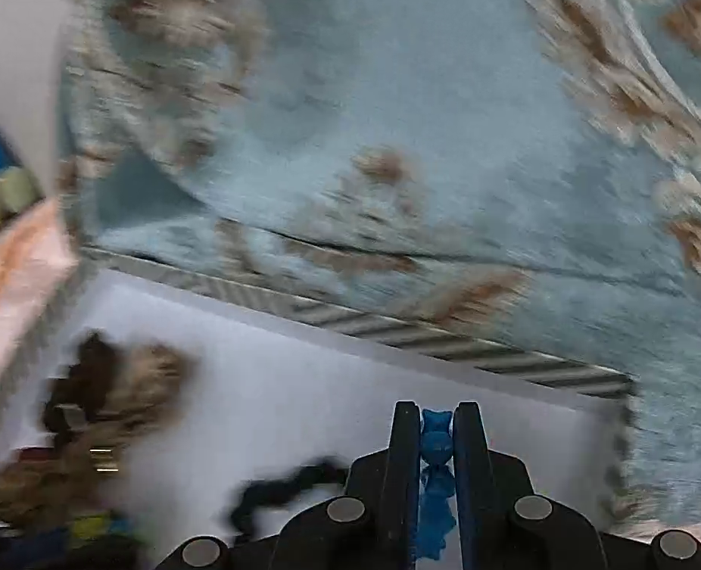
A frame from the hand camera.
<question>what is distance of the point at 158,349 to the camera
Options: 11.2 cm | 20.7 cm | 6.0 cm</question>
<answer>20.7 cm</answer>
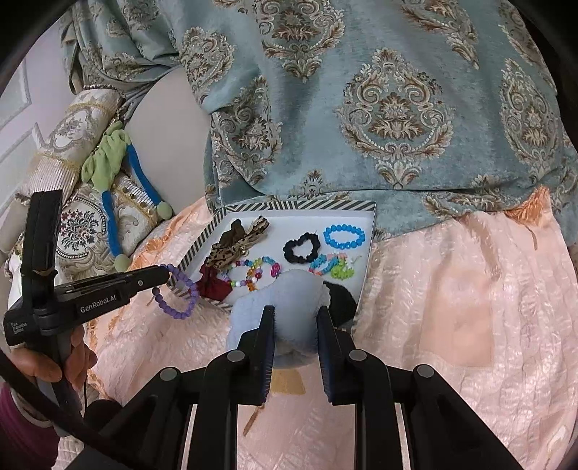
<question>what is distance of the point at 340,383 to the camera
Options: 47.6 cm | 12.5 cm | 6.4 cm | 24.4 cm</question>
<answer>6.4 cm</answer>
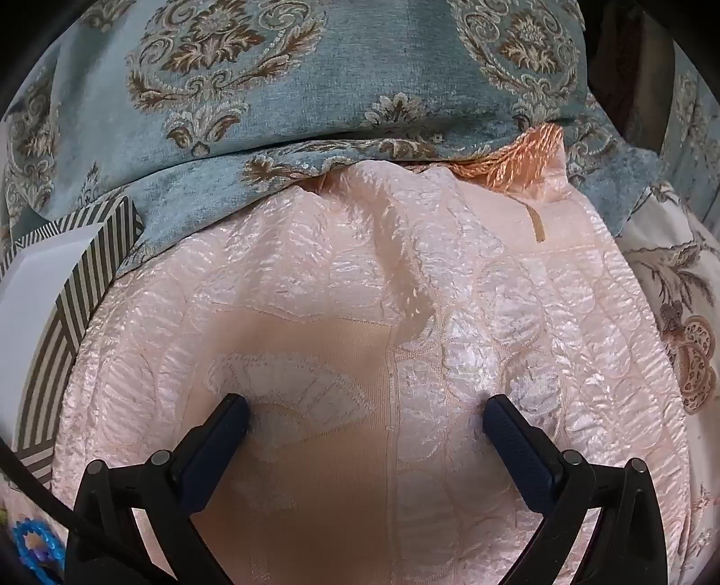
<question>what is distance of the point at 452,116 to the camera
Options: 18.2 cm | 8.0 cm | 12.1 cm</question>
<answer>18.2 cm</answer>
